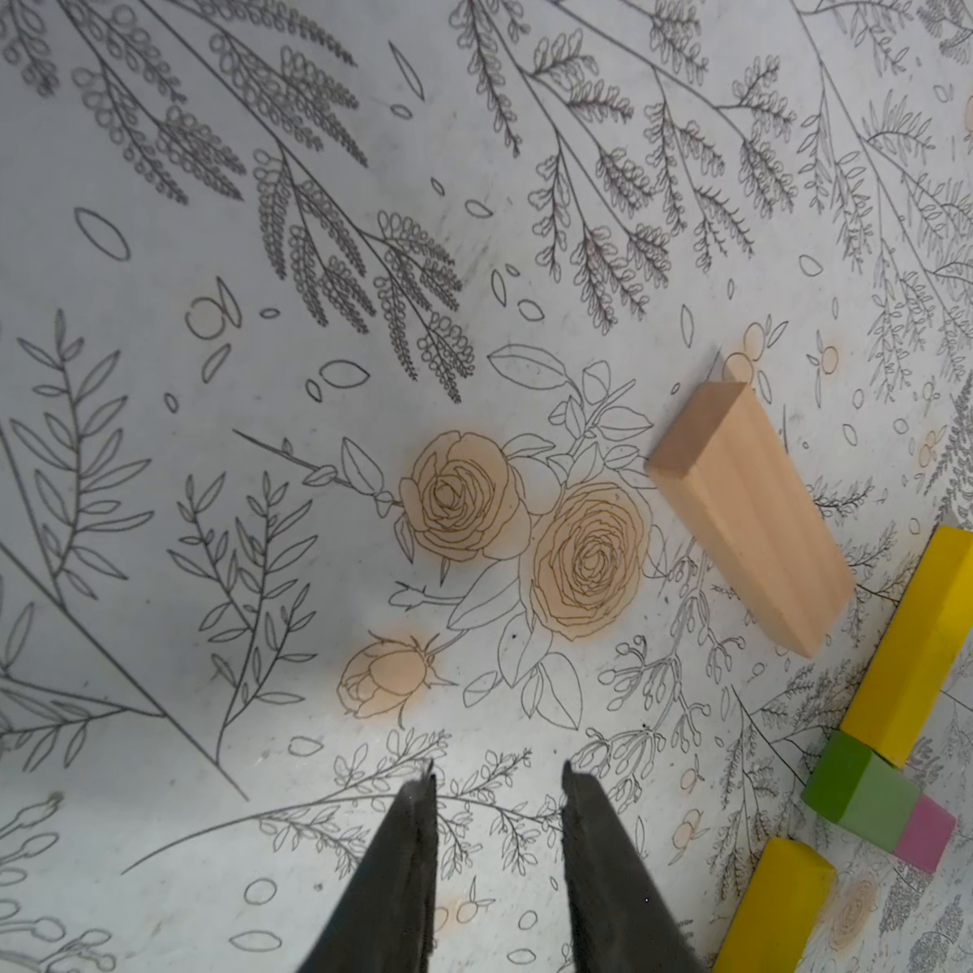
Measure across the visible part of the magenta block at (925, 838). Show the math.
Physical span ≈ 2.9 cm
Endpoints: (912, 866), (940, 806)
Apparent span = √((940 − 912)² + (866 − 806)²) = 66 px
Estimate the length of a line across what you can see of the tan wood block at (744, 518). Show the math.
Physical span ≈ 3.4 cm
Endpoints: (699, 542), (805, 486)
Apparent span = √((805 − 699)² + (542 − 486)²) = 120 px
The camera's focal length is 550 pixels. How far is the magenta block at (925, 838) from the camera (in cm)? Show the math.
Depth = focal length × physical span ÷ apparent span = 550 × 2.9 ÷ 66 = 24.2 cm
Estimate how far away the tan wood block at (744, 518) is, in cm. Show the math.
Depth = focal length × physical span ÷ apparent span = 550 × 3.4 ÷ 120 = 15.6 cm
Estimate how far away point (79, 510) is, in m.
0.086
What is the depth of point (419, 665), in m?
0.121
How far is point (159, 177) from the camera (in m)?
0.082
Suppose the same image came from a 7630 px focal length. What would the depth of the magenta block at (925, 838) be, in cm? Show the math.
Depth = focal length × physical span ÷ apparent span = 7630 × 2.9 ÷ 66 = 335.3 cm
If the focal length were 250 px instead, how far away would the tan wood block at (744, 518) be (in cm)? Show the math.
Depth = focal length × physical span ÷ apparent span = 250 × 3.4 ÷ 120 = 7.1 cm
